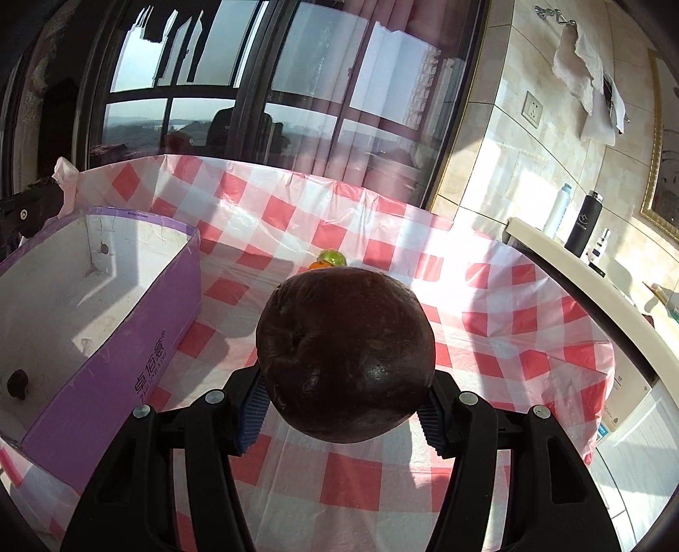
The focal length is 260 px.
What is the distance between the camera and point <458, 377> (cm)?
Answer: 34.8 cm
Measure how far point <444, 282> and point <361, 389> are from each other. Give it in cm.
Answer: 49.8 cm
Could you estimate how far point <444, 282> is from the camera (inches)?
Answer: 20.4 in
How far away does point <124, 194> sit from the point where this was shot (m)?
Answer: 0.333 m
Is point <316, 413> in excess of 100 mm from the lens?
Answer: No
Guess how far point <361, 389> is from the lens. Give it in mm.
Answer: 67 mm
